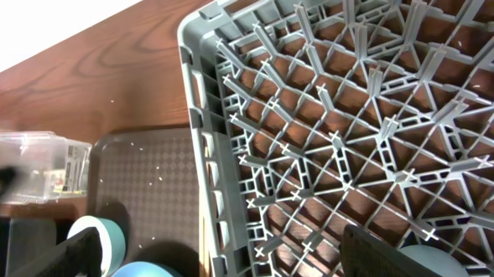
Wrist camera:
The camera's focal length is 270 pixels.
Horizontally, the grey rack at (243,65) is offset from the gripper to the right.
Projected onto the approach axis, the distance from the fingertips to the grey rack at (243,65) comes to 36.1 cm.
